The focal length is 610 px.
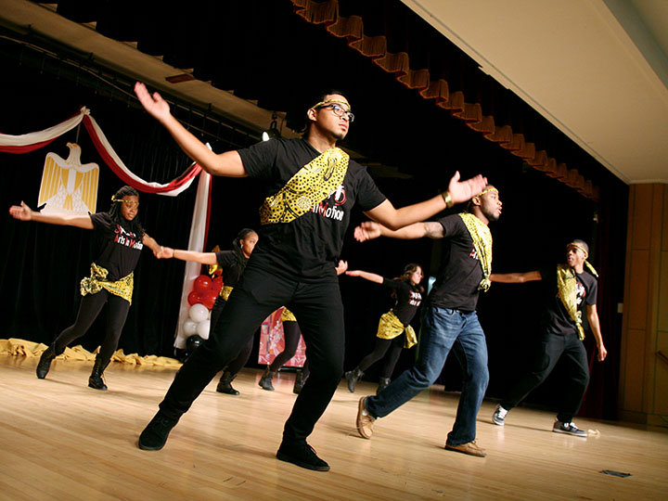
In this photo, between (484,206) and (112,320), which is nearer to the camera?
(484,206)

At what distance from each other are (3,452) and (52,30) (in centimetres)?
608

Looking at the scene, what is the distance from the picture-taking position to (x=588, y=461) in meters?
3.68

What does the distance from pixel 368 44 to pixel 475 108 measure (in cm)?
152

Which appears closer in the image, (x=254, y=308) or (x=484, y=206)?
(x=254, y=308)

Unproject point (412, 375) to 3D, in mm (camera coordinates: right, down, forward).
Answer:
(436, 694, 3402)

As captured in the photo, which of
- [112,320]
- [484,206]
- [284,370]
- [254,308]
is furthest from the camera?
[284,370]

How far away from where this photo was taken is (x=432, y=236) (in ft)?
10.9

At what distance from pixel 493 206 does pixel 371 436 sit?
60.7 inches

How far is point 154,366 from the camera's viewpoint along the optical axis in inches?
320

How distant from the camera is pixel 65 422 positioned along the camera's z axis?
9.68ft

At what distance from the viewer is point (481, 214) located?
144 inches

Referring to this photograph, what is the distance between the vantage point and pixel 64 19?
6617mm

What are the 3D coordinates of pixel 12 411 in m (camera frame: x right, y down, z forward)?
(-1.64, 0.82, 3.12)

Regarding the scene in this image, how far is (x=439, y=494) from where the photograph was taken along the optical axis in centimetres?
225

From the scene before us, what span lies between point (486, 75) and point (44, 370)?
4.52 metres

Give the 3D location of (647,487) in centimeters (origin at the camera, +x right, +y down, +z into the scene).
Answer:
(156, 118, 304)

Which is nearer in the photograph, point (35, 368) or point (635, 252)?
point (35, 368)

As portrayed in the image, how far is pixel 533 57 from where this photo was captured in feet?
16.1

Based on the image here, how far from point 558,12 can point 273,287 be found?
3054 millimetres

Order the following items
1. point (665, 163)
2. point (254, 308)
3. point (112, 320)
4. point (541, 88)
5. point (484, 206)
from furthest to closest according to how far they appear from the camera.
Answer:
point (665, 163), point (541, 88), point (112, 320), point (484, 206), point (254, 308)

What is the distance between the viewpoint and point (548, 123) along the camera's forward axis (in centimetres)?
662

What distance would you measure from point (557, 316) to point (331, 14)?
316 centimetres
